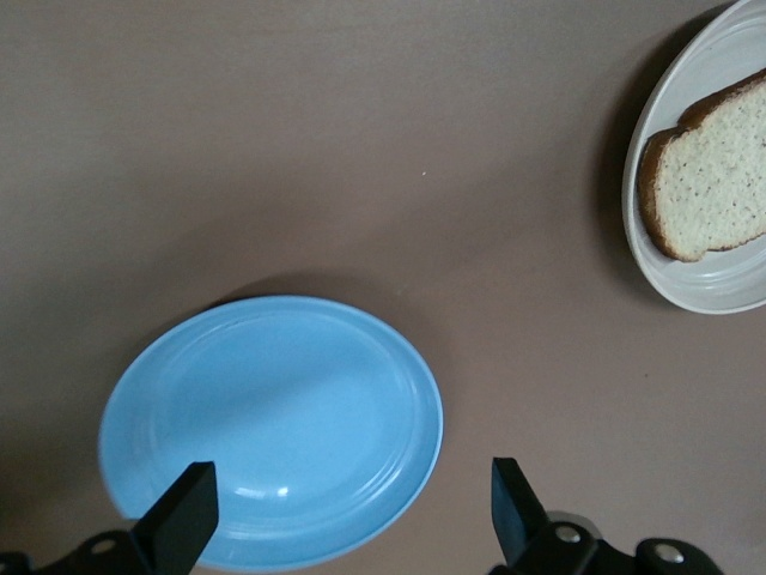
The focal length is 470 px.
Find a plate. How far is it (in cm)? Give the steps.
Pixel: (312, 406)
Opposite edges: (101, 433), (441, 433)
Size in the image = 441 - 101 = 340 px
Real size ≈ 19.9 cm
Depth = focal length · real size / size in the image = 470 · 19.9 / 340 = 27.5 cm
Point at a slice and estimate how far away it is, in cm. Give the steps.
Pixel: (703, 167)
Opposite edges: (701, 100), (701, 256)
Size in the image = 256 - 100 = 156 px
Real size ≈ 9.9 cm
Depth = focal length · real size / size in the image = 470 · 9.9 / 156 = 29.8 cm
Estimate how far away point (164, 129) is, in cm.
22.8
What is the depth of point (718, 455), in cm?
41.1
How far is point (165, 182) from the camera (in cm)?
23.7
